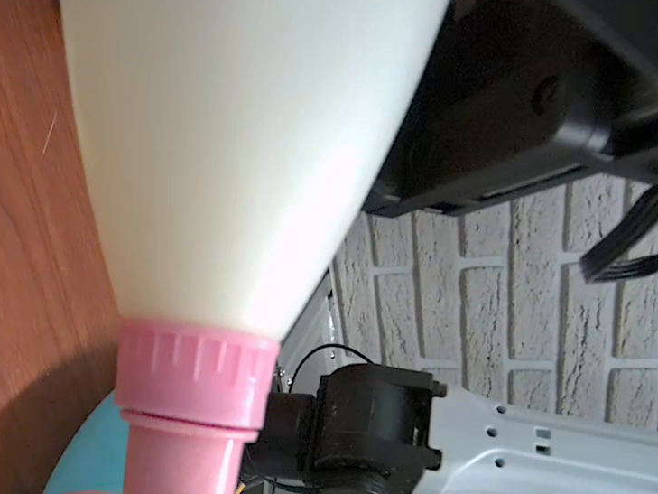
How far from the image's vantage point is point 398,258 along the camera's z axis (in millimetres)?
728

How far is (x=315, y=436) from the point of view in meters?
0.435

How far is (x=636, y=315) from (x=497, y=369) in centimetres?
13.6

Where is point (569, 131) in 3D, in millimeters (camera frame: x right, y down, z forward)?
(47, -20, 150)

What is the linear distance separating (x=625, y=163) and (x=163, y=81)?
112 millimetres

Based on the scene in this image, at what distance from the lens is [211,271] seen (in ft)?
0.293

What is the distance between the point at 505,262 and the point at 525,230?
0.035 metres

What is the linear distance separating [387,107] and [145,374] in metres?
0.052

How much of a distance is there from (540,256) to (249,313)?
0.635 meters

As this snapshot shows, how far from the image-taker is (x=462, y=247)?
70.6 cm

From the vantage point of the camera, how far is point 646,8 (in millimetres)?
115

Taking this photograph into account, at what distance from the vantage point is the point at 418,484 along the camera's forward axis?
41.0cm

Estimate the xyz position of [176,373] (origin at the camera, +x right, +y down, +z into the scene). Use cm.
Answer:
(-2.2, 1.7, 8.6)

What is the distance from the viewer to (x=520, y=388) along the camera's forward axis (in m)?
0.749

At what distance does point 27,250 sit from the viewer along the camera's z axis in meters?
0.278

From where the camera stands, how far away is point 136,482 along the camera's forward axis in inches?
3.31

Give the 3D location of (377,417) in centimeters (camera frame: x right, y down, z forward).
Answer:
(3.0, 10.9, 41.8)

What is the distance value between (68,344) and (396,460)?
223 millimetres
